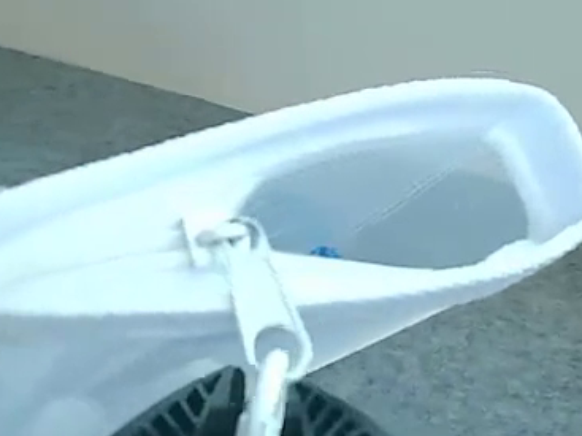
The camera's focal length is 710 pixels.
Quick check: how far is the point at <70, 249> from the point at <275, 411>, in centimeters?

4.5 centimeters

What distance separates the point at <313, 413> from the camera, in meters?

0.115 meters

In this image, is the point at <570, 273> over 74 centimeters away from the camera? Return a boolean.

false

